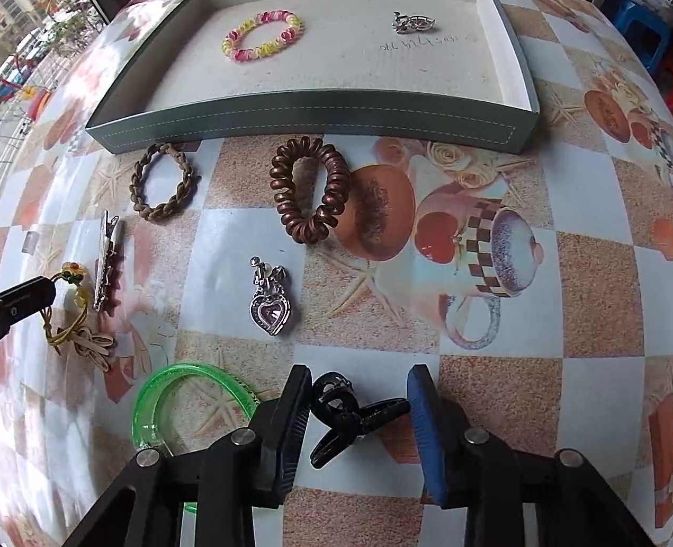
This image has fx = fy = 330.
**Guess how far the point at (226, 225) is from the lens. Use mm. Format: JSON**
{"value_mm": 165}

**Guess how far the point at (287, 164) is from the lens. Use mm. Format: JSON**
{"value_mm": 153}

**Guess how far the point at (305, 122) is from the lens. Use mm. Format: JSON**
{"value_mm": 165}

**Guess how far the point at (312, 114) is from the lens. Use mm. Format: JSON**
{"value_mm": 158}

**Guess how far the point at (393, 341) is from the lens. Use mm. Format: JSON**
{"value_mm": 138}

